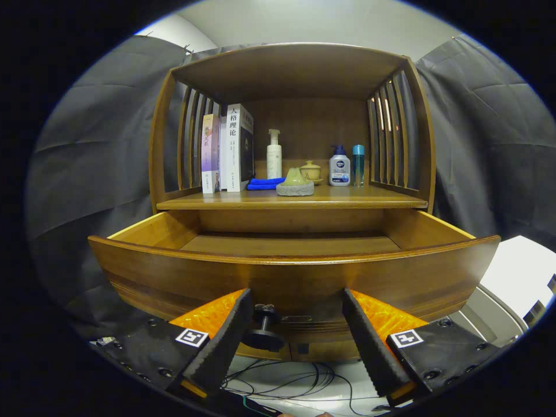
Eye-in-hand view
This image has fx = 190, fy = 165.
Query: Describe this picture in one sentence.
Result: A two-jawed gripper is in front of a wooden cabinet with an open, empty-looking drawer, and books, bottles, a small lidded pot and a blue item sit on the shelf above it.
Query: In terms of depth, which comes first from the camera: the drawer at (299,277) or the blue cloth at (264,182)? Return JSON.
Result: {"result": "drawer"}
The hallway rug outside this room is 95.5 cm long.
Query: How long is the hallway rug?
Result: The hallway rug is 95.5 cm long.
Query: Next, the distance between the drawer at (299,277) and the point at (292,200). Measure in m. Return JSON.
Result: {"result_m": 0.202}
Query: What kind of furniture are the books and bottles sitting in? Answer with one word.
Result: Cabinet
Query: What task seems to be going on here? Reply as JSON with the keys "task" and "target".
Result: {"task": "opening or closing a drawer", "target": "wooden drawer"}
